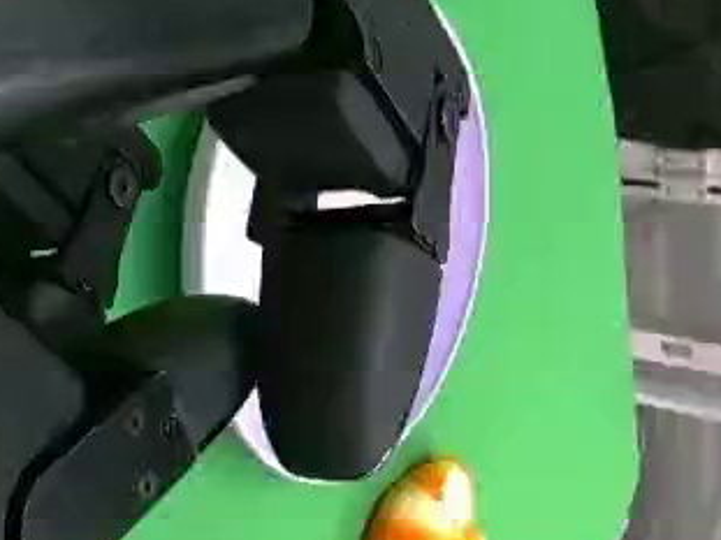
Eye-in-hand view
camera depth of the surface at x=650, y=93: 110.4 cm
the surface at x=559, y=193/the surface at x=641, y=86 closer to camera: The surface at x=559, y=193
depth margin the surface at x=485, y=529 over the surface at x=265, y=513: 19.6 cm
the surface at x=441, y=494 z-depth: 45.0 cm
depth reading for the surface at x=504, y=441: 56.8 cm
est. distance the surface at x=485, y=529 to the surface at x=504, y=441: 5.6 cm
